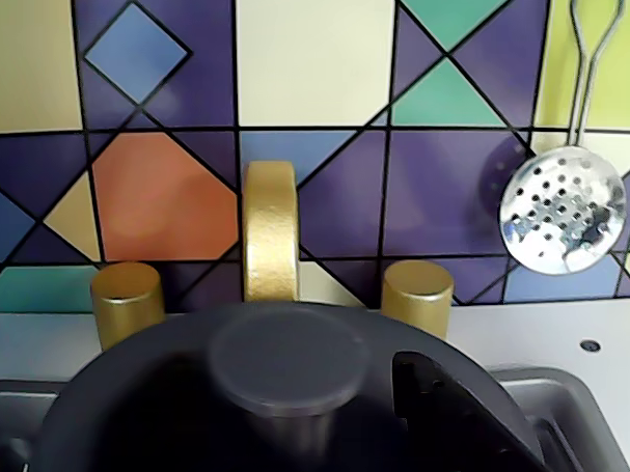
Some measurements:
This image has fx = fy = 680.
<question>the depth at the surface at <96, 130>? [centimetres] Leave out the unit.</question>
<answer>25.1</answer>
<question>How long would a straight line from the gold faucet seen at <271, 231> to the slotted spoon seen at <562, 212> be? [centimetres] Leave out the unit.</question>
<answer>12.2</answer>
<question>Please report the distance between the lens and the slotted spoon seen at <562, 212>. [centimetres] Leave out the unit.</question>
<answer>25.3</answer>
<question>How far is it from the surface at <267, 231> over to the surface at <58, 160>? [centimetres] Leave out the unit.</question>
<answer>10.9</answer>
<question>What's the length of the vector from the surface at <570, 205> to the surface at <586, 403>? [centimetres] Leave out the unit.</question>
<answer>7.4</answer>
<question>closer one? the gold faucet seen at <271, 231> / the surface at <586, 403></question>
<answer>gold faucet seen at <271, 231></answer>
